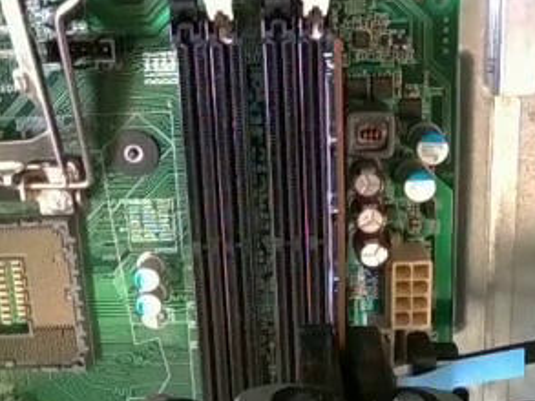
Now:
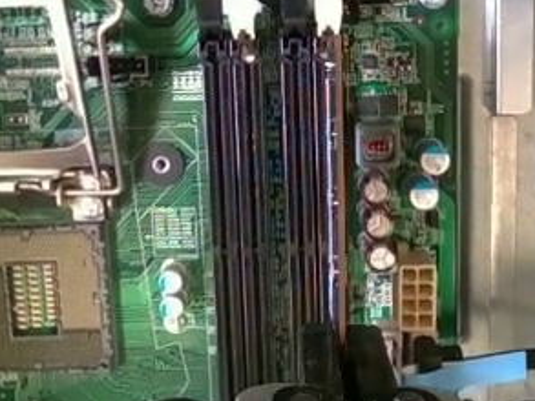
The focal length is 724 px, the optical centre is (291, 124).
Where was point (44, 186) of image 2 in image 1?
[6, 181]
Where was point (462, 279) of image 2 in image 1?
[459, 270]
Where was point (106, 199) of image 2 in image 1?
[75, 192]
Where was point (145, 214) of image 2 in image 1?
[117, 206]
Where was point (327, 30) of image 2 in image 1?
[314, 10]
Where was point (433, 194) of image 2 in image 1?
[430, 184]
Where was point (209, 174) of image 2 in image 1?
[186, 164]
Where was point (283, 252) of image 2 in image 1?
[268, 245]
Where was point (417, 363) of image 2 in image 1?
[411, 363]
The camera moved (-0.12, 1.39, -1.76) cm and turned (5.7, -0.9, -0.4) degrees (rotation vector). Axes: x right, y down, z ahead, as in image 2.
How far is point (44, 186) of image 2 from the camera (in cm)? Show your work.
In image 1: (6, 181)
Lens distortion: small
With the camera's turn undone = (6, 181) rotated by (-5.7, 0.9, 0.4) degrees = (15, 252)
Parallax in y = 252 - 186 = 66 px
Pixels from centre = 252 - 124 = 128 px
Depth = (focal length · move down - pixels from centre · move ahead) / parallax = (724 · 1.39 - 128 · (-1.76)) / 66 = (1006.36 - (-225.28)) / 66 = 1231.64 / 66 = 18.7 cm
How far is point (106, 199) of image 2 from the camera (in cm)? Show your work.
In image 1: (75, 192)
Lens distortion: small
With the camera's turn undone = (75, 192) rotated by (-5.7, 0.9, 0.4) degrees = (84, 264)
Parallax in y = 264 - 199 = 65 px
Pixels from centre = 264 - 124 = 140 px
Depth = (focal length · move down - pixels from centre · move ahead) / parallax = (724 · 1.39 - 140 · (-1.76)) / 65 = (1006.36 - (-246.4)) / 65 = 1252.76 / 65 = 19.3 cm
